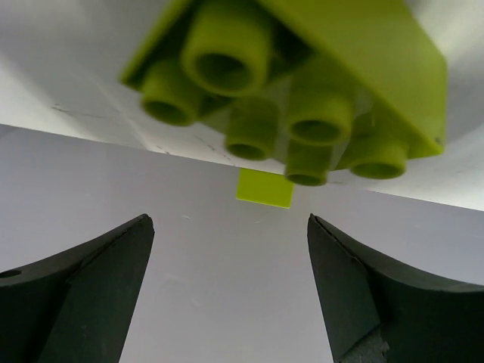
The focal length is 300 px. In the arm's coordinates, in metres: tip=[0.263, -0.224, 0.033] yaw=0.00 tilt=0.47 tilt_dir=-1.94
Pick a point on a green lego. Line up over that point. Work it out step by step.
Green lego: pixel (314, 77)
Where the gripper would land: (237, 178)
Gap right in the image ≈ 0.015 m
Gap up in the image ≈ 0.114 m
Image right, in the arm's axes = (cos(yaw), sin(yaw)) = (cos(0.00), sin(0.00)) = (1.000, 0.000)
Image up, in the arm's axes = (-sin(yaw), cos(yaw)) = (0.000, 1.000)
Move = gap right × image right + gap up × image up = 0.015 × (1.000, 0.000) + 0.114 × (0.000, 1.000) = (0.015, 0.114) m
Goal = tip + move = (0.263, -0.224) + (0.015, 0.114) = (0.278, -0.110) m
Length of the move = √(0.015² + 0.114²) = 0.115 m
Lined up before the move (within 0.02 m)? 0.115 ≥ 0.02, so no
